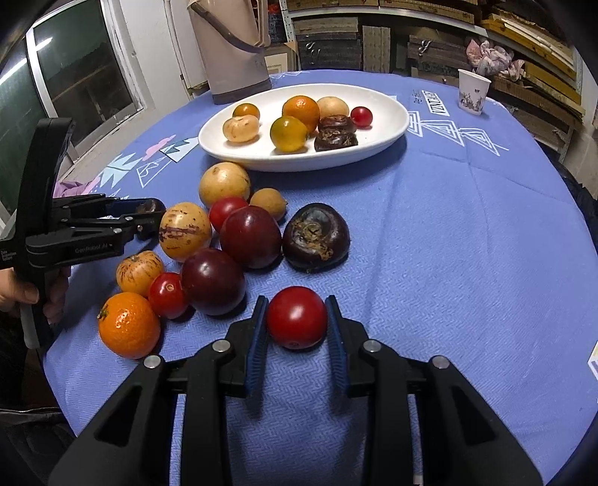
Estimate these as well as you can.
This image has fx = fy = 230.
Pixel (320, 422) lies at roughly 8.9 cm from the camera.
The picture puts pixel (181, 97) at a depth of 117.8 cm.
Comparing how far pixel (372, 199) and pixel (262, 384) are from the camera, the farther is pixel (372, 199).
